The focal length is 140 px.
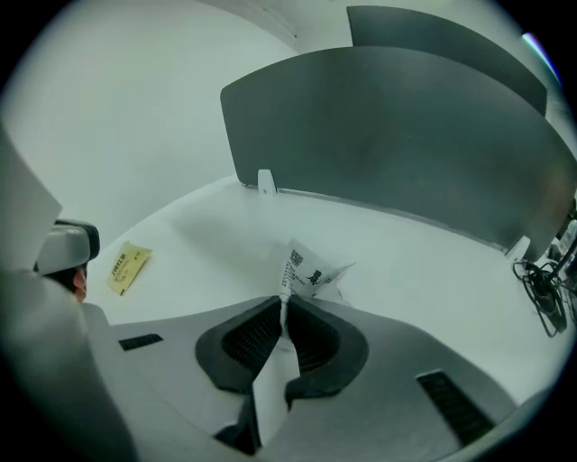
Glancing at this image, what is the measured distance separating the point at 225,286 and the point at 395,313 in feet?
0.538

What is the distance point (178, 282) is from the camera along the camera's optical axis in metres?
0.133

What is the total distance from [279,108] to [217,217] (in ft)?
0.752

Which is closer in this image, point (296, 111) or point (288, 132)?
point (296, 111)

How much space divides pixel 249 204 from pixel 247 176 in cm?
9.3

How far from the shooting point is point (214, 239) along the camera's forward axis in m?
0.194

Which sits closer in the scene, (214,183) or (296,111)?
(296,111)

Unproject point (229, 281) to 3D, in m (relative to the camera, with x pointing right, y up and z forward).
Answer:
(-0.062, -0.057, 0.135)

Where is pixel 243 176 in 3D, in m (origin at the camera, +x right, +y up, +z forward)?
(-0.112, 0.134, 0.329)

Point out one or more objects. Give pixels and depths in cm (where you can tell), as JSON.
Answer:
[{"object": "yellow packet", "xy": [129, 266]}, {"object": "dark partition panel", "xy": [407, 135]}, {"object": "small white tag", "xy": [266, 181], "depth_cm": 29.1}, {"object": "crumpled white printed wrapper", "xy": [310, 272]}]

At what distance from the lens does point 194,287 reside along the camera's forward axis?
0.129 meters

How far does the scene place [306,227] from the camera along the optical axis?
199 millimetres

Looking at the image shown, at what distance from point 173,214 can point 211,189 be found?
0.499 ft

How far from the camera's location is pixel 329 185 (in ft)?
0.770

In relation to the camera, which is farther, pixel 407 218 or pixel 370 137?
pixel 407 218

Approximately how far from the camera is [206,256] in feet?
0.546

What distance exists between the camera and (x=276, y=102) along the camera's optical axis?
0.184 m

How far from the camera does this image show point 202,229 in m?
0.219
